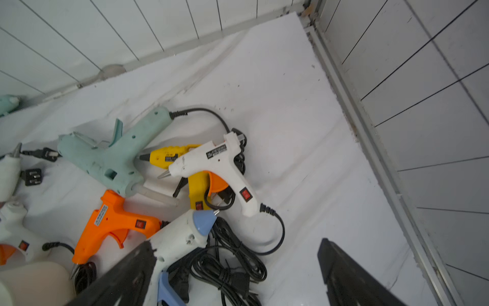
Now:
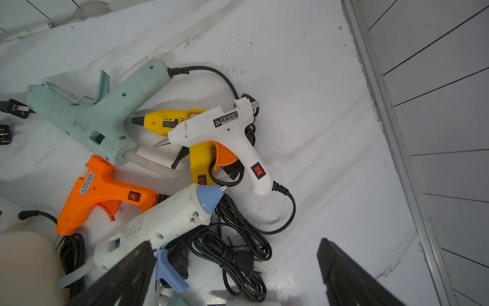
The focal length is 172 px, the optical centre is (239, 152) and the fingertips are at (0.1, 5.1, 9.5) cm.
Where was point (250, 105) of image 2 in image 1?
[237, 138]
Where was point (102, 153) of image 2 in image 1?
[115, 187]
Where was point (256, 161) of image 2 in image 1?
[243, 186]
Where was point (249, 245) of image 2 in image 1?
[244, 266]
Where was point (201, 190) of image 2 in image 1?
[196, 215]
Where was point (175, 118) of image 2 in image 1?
[175, 153]
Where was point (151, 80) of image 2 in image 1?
[155, 124]
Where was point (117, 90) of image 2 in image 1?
[128, 134]
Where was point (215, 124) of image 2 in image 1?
[208, 156]
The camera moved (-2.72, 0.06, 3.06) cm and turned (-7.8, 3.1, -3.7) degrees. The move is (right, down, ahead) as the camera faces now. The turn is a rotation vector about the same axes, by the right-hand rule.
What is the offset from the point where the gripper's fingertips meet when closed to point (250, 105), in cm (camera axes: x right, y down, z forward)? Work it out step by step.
In image 1: (237, 138)
Lens distortion: small
Corrected for the turn = (237, 138) rotated by (7.8, -3.1, 3.7) degrees = (229, 114)
Parallax in x = 229 − 250 = -21 px
Pixels from centre = 229 − 239 = -10 px
Depth = (focal length × move right − pixels from centre × move ahead) ÷ parallax = (172 × (-2.72) − (-10) × 3.06) ÷ (-21) = (-467.84 − (-30.6)) ÷ (-21) = -437.24 ÷ (-21) = 20.8 cm
Right of the camera ≈ 1.3 cm
Down from the camera ≈ -5.4 cm
Offset = (right, down, depth) − fingertips = (1.3, -5.4, 20.8) − (0.1, 5.1, 9.5) = (1.2, -10.5, 11.3) cm
Is that point where the fingertips would close? no
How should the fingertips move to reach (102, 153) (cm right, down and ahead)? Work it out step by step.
In image 1: (115, 187)
Lens distortion: small
Corrected for the turn = (115, 187) rotated by (7.8, -3.1, 3.7) degrees = (101, 156)
Parallax in y = 156 − 153 = 3 px, too small to triangulate
Depth ≈ 21.2 cm
Right of the camera = (x − centre x) × depth ÷ focal length = (102 − 239) × 21.2 ÷ 172 = -16.9 cm
Down from the camera = (y − centre y) × depth ÷ focal length = (153 − 152) × 21.2 ÷ 172 = 0.1 cm
Offset = (right, down, depth) − fingertips = (-16.9, 0.1, 21.2) − (0.1, 5.1, 9.5) = (-17.0, -5.0, 11.7) cm
Is that point where the fingertips would close? no
